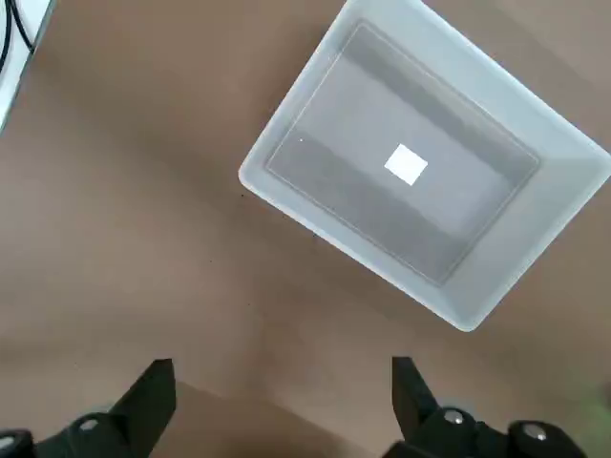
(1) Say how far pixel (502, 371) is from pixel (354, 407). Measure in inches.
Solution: About 9.0 inches.
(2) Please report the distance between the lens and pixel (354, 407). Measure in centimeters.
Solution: Somewhere near 56.6 centimeters.
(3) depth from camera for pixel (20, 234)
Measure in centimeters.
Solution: It's about 50.1 centimeters away.
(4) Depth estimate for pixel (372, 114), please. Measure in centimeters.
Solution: Depth: 45.8 centimeters.
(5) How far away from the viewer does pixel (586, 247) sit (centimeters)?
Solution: Looks like 50.0 centimeters.
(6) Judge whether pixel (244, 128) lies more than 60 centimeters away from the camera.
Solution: No
